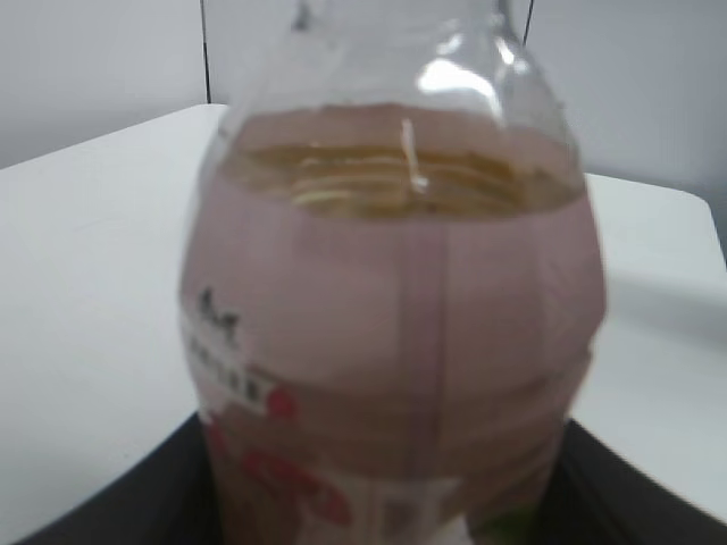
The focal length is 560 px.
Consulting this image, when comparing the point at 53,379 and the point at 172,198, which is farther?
the point at 172,198

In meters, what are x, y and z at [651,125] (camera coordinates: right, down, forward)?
(0.231, -0.107, 0.457)

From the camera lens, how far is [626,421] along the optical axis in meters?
0.23

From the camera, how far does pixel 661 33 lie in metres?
0.43

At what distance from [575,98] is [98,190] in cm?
38.4

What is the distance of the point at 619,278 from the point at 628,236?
0.06 meters

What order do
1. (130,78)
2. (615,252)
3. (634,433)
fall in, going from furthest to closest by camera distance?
(130,78) > (615,252) > (634,433)

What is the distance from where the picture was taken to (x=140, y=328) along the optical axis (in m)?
0.27

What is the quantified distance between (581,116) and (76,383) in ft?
1.40

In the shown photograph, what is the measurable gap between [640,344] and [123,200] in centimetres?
32.9

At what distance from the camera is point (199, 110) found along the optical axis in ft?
1.83

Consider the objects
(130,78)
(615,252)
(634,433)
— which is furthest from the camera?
(130,78)

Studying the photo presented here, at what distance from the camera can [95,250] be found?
326 mm

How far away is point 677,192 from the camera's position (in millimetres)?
463

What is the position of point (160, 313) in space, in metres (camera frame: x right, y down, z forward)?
(-0.104, 0.029, 0.283)

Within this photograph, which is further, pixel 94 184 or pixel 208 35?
pixel 208 35

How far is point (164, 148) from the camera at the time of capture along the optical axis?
46.8 cm

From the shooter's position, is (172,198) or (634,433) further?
(172,198)

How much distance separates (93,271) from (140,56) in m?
0.31

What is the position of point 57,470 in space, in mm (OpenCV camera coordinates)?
(-111, 77, 201)

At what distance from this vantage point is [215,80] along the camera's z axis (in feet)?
1.96

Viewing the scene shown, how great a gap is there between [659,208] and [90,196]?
41.5cm

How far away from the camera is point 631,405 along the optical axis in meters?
0.24
